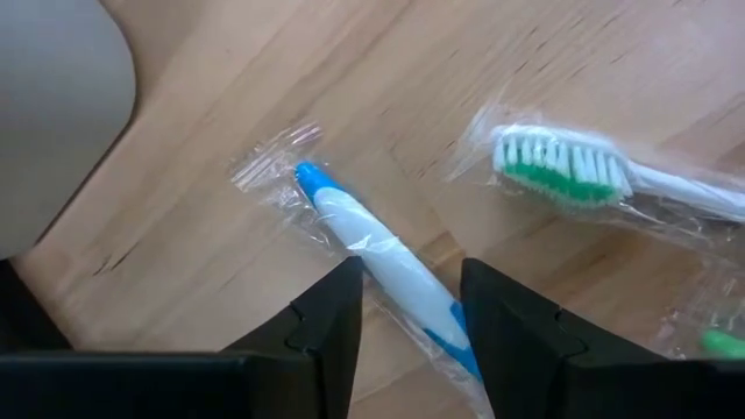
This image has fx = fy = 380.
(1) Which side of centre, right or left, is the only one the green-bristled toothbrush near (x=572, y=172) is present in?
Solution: Right
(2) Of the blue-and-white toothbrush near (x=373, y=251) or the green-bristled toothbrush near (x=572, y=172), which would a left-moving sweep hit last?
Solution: The blue-and-white toothbrush
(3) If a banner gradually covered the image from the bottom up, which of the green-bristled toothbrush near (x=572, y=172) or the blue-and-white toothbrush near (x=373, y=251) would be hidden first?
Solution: The blue-and-white toothbrush
